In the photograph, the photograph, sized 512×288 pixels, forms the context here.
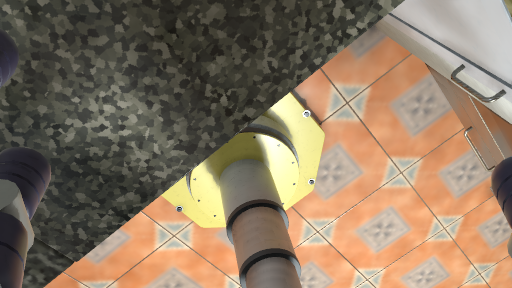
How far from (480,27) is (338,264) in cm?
143.5

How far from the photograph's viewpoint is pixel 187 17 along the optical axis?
16.77 inches

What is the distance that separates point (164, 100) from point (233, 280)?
1535 mm

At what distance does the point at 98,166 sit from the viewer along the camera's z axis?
1.602 feet

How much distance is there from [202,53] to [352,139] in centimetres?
124.5

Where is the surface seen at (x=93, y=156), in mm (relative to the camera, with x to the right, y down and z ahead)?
(-172, 13, 481)

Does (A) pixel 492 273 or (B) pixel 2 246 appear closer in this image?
(B) pixel 2 246

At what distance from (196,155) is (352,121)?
3.803 feet

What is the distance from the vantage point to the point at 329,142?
1.61 m

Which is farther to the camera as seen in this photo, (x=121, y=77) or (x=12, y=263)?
(x=121, y=77)

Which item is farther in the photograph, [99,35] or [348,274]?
[348,274]

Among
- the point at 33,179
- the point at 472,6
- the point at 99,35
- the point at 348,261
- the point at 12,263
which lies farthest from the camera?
the point at 348,261

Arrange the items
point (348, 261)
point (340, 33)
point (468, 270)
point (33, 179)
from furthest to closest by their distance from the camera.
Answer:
point (468, 270) > point (348, 261) > point (340, 33) > point (33, 179)

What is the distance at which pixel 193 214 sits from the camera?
63.47 inches

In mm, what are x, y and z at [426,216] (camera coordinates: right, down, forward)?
(704, 299, 1879)

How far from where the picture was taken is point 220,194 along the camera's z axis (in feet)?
4.75

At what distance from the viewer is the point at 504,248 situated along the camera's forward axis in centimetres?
206.5

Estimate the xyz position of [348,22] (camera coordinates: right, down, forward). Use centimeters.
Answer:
(9.3, -12.2, 45.5)

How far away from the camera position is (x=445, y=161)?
68.83 inches

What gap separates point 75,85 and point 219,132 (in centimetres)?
15.1

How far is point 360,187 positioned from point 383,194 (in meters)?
0.11

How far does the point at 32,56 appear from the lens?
42.0cm

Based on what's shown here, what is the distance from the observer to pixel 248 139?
136.5 cm
